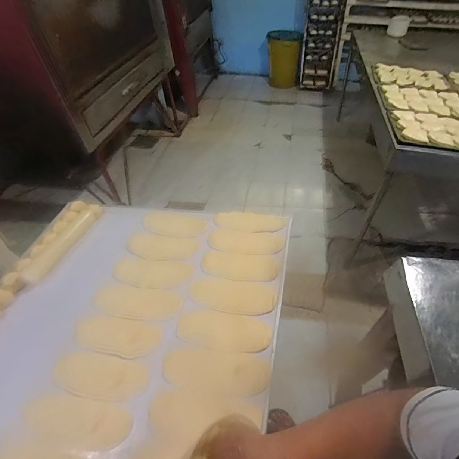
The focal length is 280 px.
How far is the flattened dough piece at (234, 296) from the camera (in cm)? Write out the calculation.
Edges: (190, 292), (276, 301)
Real size ≈ 22.7 cm
Size in pixels = √((276 − 190)² + (301 − 292)²) = 86 px
Depth = focal length × real size ÷ size in pixels = 280 × 22.7 ÷ 86 = 73.9 cm
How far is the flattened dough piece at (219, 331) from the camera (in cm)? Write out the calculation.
Edges: (178, 324), (272, 339)
Real size ≈ 23.4 cm
Size in pixels = √((272 − 178)² + (339 − 324)²) = 95 px
Depth = focal length × real size ÷ size in pixels = 280 × 23.4 ÷ 95 = 69.0 cm
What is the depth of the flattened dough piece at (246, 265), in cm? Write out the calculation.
Edges: (201, 263), (280, 270)
Real size ≈ 22.6 cm
Size in pixels = √((280 − 201)² + (270 − 263)²) = 79 px
Depth = focal length × real size ÷ size in pixels = 280 × 22.6 ÷ 79 = 80.1 cm
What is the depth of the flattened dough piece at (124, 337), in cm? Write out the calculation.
Edges: (77, 329), (160, 343)
Real size ≈ 20.3 cm
Size in pixels = √((160 − 77)² + (343 − 329)²) = 84 px
Depth = focal length × real size ÷ size in pixels = 280 × 20.3 ÷ 84 = 67.7 cm
